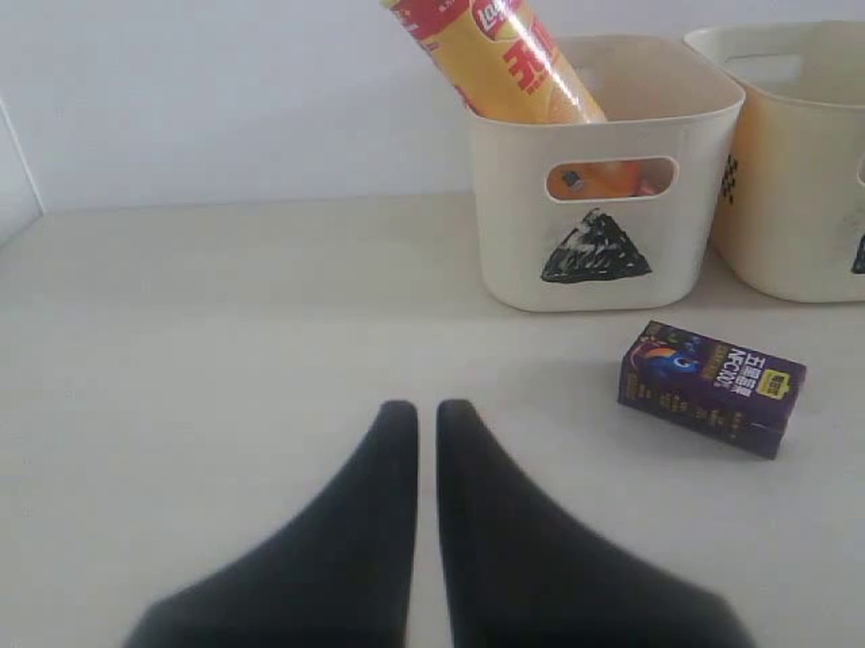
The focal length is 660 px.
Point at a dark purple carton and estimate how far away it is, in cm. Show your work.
Pixel: (712, 386)
Endpoints: (691, 430), (724, 343)
Apparent span = √((724 − 691)² + (430 − 343)²) = 93 px
True span ≈ 5.5 cm
Distance = focal length × true span ÷ apparent span = 660 × 5.5 ÷ 93 = 39.0 cm
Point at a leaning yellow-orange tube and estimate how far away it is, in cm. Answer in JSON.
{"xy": [507, 61], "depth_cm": 42.1}
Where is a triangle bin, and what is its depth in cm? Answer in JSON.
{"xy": [514, 203], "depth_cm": 43.7}
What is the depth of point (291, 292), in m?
0.549
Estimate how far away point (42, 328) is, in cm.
52.8
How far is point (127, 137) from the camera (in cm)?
68.6
